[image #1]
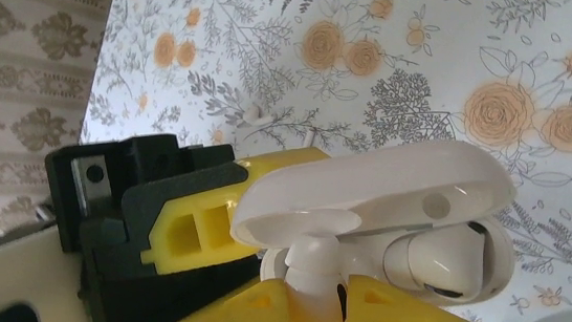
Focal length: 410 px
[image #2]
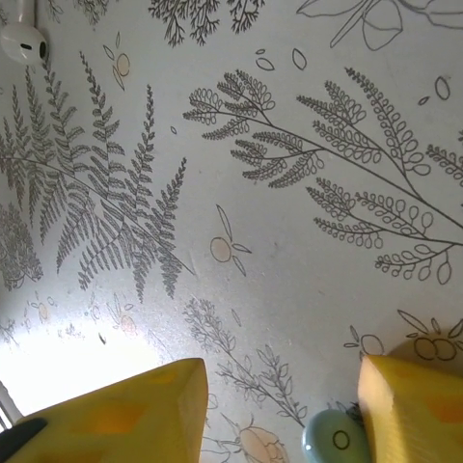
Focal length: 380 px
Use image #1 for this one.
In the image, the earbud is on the right.
